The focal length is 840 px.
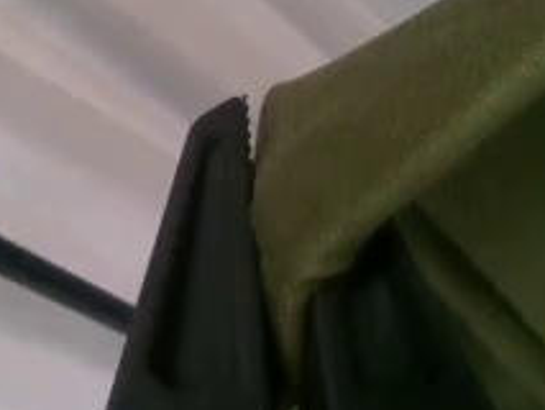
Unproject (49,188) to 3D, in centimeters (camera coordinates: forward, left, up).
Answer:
(125.0, 34.5, 2.5)

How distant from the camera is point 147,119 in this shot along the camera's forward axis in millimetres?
1269

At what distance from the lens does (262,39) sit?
1.33 metres

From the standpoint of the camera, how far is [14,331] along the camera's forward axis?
49.88 inches

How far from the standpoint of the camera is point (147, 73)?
122.5 cm

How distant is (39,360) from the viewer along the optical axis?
53.01 inches

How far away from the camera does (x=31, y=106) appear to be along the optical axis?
1160mm

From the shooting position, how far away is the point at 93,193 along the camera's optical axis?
128.7cm

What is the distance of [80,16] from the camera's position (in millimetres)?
1123

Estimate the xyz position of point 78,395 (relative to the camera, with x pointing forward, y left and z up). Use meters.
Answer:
(1.457, 0.346, -0.337)

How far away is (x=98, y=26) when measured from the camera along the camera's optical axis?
1146 millimetres
